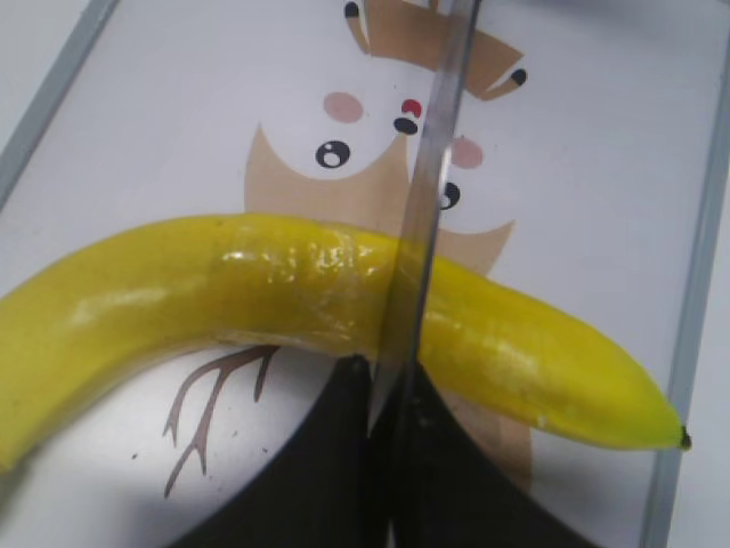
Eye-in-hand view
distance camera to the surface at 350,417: 9.3 centimeters
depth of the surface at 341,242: 14.0 centimeters
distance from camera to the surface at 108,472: 15.0 centimeters
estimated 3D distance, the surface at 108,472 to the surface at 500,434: 10.9 centimeters
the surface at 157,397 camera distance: 15.4 centimeters
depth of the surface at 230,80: 17.2 centimeters
